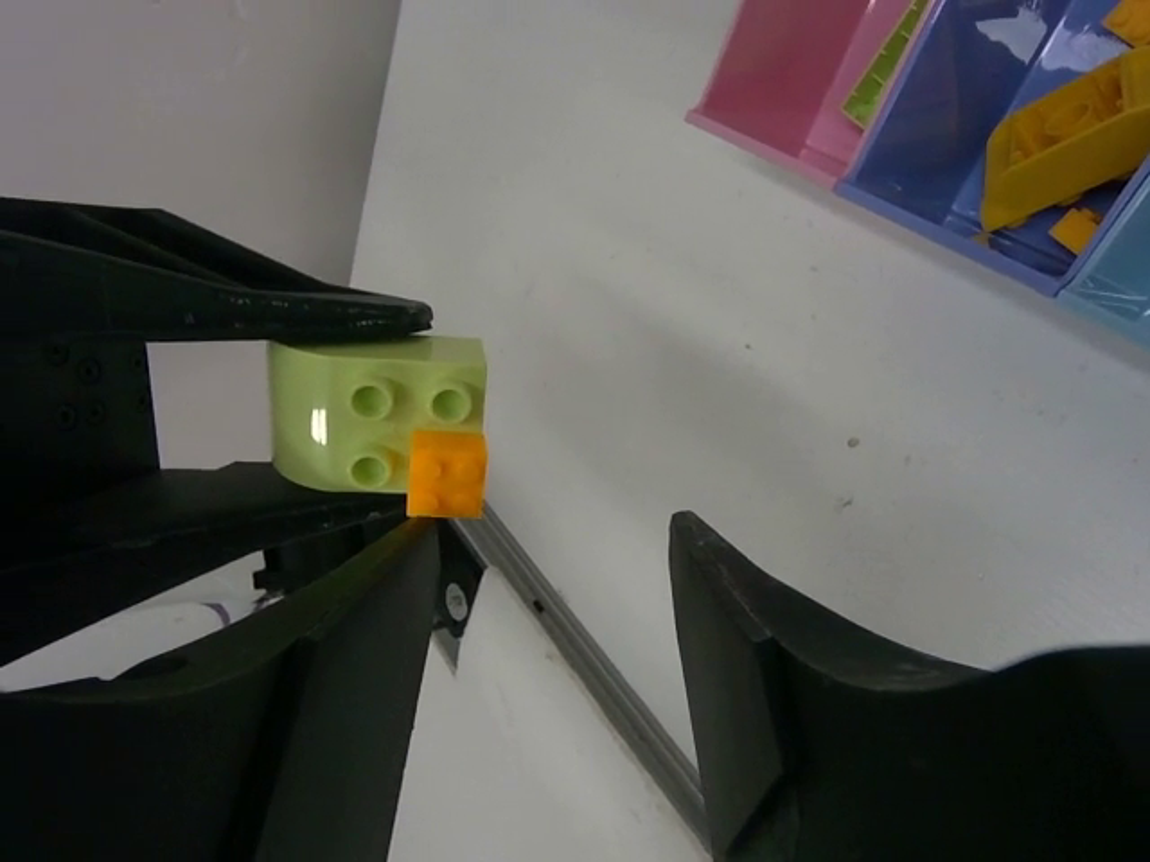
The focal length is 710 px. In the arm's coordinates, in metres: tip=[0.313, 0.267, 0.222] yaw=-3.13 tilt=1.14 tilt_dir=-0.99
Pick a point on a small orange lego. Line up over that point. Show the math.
Small orange lego: at (450, 458)
Going straight down, the gripper lands at: (952, 480)
Error right in the image ≈ -0.013 m
Error up in the image ≈ 0.014 m
Image right, in the arm's axes = (cos(yaw), sin(yaw)) = (cos(-3.13), sin(-3.13)) = (-1.000, -0.012)
Image up, in the arm's axes = (-sin(yaw), cos(yaw)) = (0.012, -1.000)
Move = error right × image right + error up × image up = -0.013 × (-1.000, -0.012) + 0.014 × (0.012, -1.000) = (0.013, -0.014) m
New position = tip + move = (0.313, 0.267) + (0.013, -0.014) = (0.326, 0.253) m
Distance to move = √(0.013² + (-0.014)²) = 0.019 m
Lined up to begin with (within 0.02 m)? 0.019 < 0.02, so yes
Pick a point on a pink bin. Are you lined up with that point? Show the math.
Pink bin: at (796, 54)
Going straight down, the gripper lands at: (952, 480)
Error right in the image ≈ -0.040 m
Error up in the image ≈ 0.168 m
Image right, in the arm's axes = (cos(yaw), sin(yaw)) = (cos(-3.13), sin(-3.13)) = (-1.000, -0.012)
Image up, in the arm's axes = (-sin(yaw), cos(yaw)) = (0.012, -1.000)
Move = error right × image right + error up × image up = -0.040 × (-1.000, -0.012) + 0.168 × (0.012, -1.000) = (0.042, -0.168) m
New position = tip + move = (0.313, 0.267) + (0.042, -0.168) = (0.355, 0.099) m
Distance to move = √(0.042² + (-0.168)²) = 0.173 m
Lined up (within 0.02 m)? 0.173 ≥ 0.02, so no
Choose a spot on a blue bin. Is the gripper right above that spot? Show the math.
Blue bin: at (983, 58)
Going straight down, the gripper lands at: (952, 480)
Error right in the image ≈ 0.029 m
Error up in the image ≈ 0.138 m
Image right, in the arm's axes = (cos(yaw), sin(yaw)) = (cos(-3.13), sin(-3.13)) = (-1.000, -0.012)
Image up, in the arm's axes = (-sin(yaw), cos(yaw)) = (0.012, -1.000)
Move = error right × image right + error up × image up = 0.029 × (-1.000, -0.012) + 0.138 × (0.012, -1.000) = (-0.027, -0.138) m
New position = tip + move = (0.313, 0.267) + (-0.027, -0.138) = (0.286, 0.129) m
Distance to move = √((-0.027)² + (-0.138)²) = 0.141 m
Lined up (within 0.02 m)? 0.141 ≥ 0.02, so no
